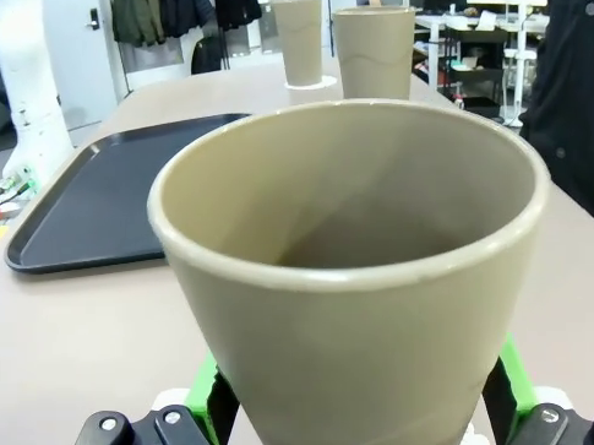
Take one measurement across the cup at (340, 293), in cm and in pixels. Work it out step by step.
Physical size ≈ 5.9 cm
Edge pixels: (184, 291), (516, 296)
Apparent size = √((516 − 184)² + (296 − 291)²) = 332 px
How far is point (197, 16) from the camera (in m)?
3.43
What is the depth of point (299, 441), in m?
0.09
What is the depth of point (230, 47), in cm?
386.1
